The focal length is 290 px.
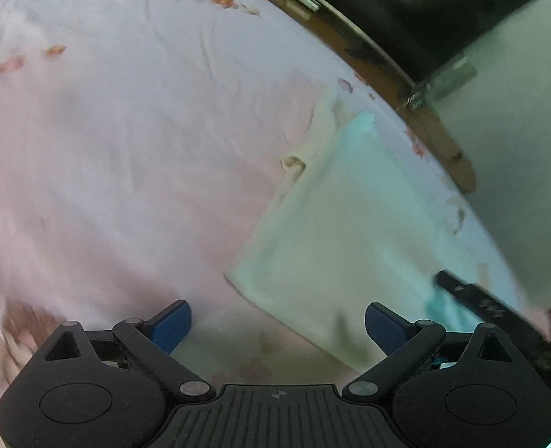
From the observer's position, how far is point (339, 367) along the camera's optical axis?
17.6 centimetres

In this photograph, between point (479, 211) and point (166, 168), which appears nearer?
point (166, 168)

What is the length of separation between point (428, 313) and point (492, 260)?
40.6 centimetres

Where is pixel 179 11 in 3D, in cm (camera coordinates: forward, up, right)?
(24.1, 23.7, -10.7)

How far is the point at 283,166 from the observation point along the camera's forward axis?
22.4cm

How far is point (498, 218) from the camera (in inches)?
44.13

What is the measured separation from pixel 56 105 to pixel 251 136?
0.495 feet

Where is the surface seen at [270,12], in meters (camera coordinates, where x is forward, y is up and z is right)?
(0.359, 0.331, -0.009)

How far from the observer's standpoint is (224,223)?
0.175 m

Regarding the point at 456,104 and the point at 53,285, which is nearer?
the point at 53,285

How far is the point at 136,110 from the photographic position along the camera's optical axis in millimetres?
169

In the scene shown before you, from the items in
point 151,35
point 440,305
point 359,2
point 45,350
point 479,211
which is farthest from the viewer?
point 479,211

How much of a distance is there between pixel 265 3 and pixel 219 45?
0.217 meters

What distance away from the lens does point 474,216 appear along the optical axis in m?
0.521

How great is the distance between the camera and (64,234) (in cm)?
11.7

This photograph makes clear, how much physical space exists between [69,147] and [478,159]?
136.8 centimetres

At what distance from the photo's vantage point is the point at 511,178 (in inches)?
38.22

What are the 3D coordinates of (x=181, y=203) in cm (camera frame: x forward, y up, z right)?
(16.4, 1.3, -5.6)

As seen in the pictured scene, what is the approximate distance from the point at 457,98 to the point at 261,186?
1.133m

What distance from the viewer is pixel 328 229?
0.711ft

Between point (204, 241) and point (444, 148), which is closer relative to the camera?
point (204, 241)

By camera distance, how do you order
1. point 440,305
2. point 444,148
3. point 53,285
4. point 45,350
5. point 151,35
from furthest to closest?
point 444,148 > point 440,305 > point 151,35 > point 53,285 > point 45,350

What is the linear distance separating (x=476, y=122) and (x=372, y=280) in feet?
3.711
